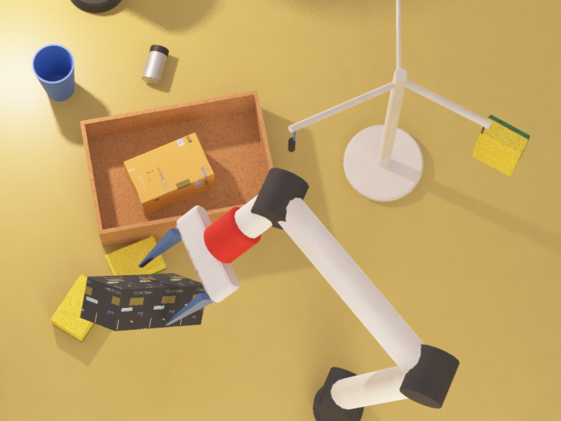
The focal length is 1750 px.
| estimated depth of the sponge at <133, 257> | 2.9 m |
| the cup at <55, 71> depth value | 3.0 m |
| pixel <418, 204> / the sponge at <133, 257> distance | 0.5 m |
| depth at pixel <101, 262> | 2.9 m |
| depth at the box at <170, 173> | 2.9 m |
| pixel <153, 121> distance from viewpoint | 3.0 m |
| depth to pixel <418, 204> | 2.9 m |
